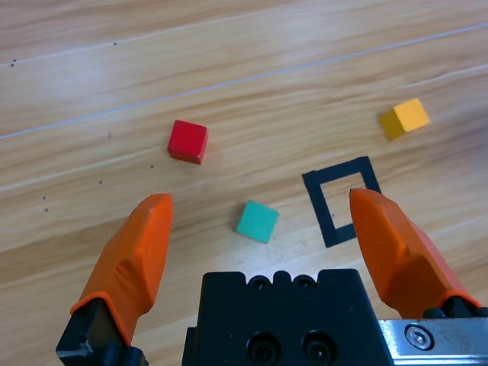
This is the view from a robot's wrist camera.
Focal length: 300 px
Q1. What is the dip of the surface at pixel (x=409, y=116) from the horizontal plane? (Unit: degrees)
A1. 1 degree

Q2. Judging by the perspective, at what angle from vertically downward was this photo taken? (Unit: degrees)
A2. 12 degrees

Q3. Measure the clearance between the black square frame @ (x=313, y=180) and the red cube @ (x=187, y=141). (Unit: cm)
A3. 14 centimetres

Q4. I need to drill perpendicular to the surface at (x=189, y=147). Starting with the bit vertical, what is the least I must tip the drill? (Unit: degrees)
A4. 1 degree

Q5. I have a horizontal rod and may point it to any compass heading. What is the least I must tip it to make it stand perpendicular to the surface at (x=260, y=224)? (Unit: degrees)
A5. 89 degrees

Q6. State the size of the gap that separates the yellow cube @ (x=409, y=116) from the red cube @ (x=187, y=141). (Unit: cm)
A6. 25 centimetres

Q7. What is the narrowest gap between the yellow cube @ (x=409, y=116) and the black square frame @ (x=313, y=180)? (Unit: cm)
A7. 4 centimetres

